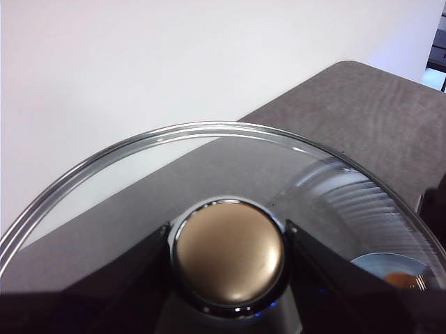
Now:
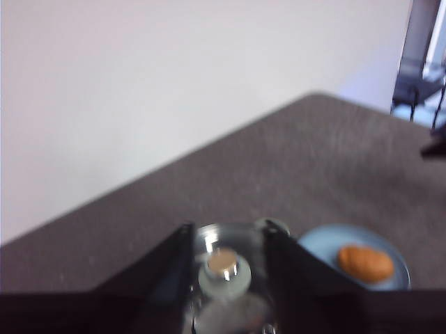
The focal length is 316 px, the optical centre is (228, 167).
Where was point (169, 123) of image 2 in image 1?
[179, 108]
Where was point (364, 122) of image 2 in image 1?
[407, 101]
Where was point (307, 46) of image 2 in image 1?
[341, 7]
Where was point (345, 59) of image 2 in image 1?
[383, 20]
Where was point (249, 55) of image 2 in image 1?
[273, 21]
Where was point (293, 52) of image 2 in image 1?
[324, 15]
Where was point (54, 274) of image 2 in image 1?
hidden
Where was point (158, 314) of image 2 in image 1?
on the gripper
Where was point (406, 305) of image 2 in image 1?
on the gripper
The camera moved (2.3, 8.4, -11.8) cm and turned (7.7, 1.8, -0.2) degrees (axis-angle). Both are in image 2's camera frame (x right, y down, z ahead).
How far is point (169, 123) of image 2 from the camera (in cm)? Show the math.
Same point in image 1: (179, 108)
Lens distortion: small
With the camera's turn undone = (179, 108) rotated by (-7.7, -1.8, 0.2) degrees = (170, 151)
Disparity in y = 151 − 123 = 28 px
Pixels from centre = 151 − 167 = -16 px
Depth = (focal length × move down − pixels from centre × move ahead) / disparity = (316 × 8.4 − (-16) × (-11.8)) / 28 = (2654.4 − 188.8) / 28 = 2465.6 / 28 = 88.1 cm
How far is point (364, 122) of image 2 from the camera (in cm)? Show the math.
Same point in image 1: (407, 101)
Lens distortion: small
With the camera's turn undone = (407, 101) rotated by (-7.7, -1.8, 0.2) degrees = (391, 146)
Disparity in x = 391 − 364 = 27 px
Pixels from centre = 391 − 228 = 163 px
Depth = (focal length × move right − pixels from centre × move ahead) / disparity = (316 × 2.3 − 163 × (-11.8)) / 27 = (726.8 − (-1923.4)) / 27 = 2650.2 / 27 = 98.2 cm
